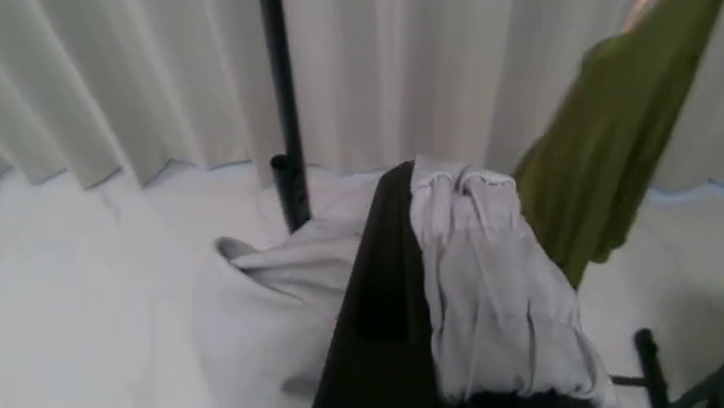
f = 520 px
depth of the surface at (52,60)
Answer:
The camera is 1.286 metres from the surface at (52,60).
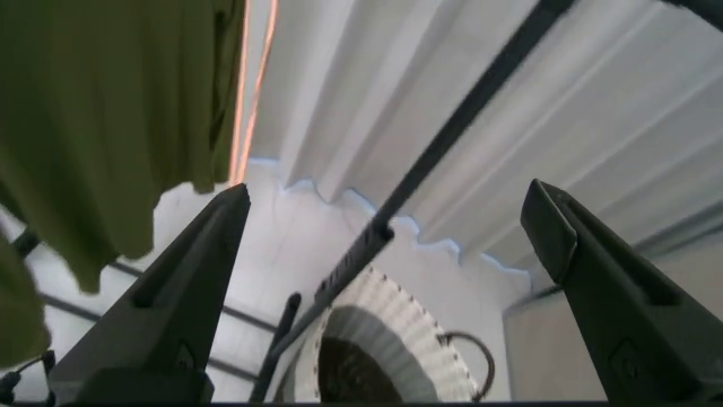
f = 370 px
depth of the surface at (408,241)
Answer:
The camera is 1.483 metres from the surface at (408,241).
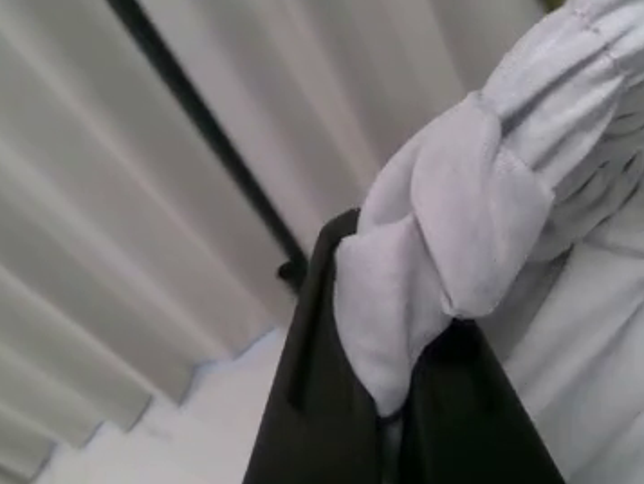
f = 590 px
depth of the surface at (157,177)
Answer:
The camera is 1.222 metres from the surface at (157,177).
